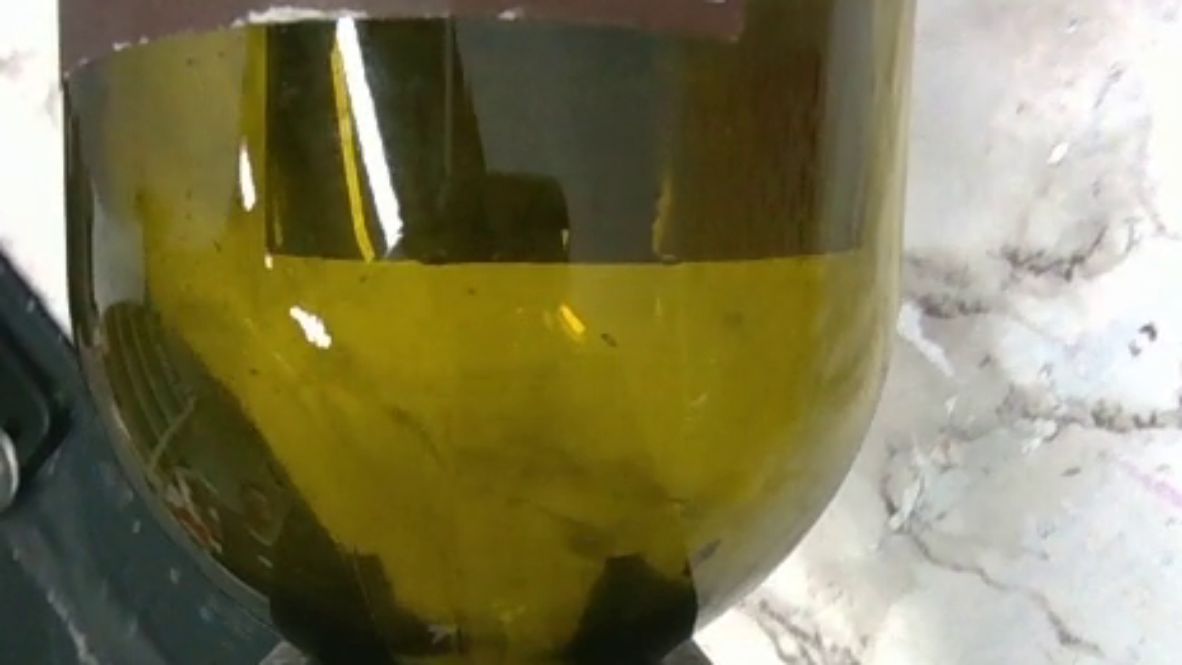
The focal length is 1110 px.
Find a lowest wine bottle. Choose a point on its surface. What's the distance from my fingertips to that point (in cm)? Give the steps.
Where the fingertips would meet: at (504, 609), depth ≈ 14.9 cm
Lowest wine bottle: at (487, 85), depth ≈ 8.0 cm
Ahead = object depth − fingertip depth = 8.0 − 14.9 = -6.9 cm
Right of the fingertips ≈ 0.1 cm
Down from the fingertips ≈ -4.6 cm
Total distance = √(ahead² + right² + down²) = √((-6.9)² + 0.1² + (-4.6)²) = 8.3 cm
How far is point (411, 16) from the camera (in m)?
0.078
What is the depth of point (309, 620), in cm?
9.9
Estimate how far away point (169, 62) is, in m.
0.084
